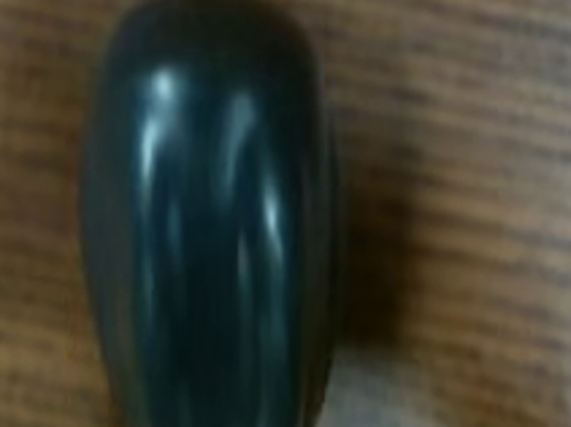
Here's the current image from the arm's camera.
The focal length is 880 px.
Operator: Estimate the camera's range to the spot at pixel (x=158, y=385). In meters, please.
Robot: Looks like 0.076m.
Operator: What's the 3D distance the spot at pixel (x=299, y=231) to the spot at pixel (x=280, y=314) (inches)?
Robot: About 0.3in, straight-line.
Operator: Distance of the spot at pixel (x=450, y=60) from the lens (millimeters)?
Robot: Around 87mm.
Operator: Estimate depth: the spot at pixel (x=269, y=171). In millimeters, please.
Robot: Around 69mm.
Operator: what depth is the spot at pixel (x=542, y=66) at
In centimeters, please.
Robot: About 8.8cm from the camera.
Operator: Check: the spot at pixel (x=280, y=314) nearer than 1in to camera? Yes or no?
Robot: No.
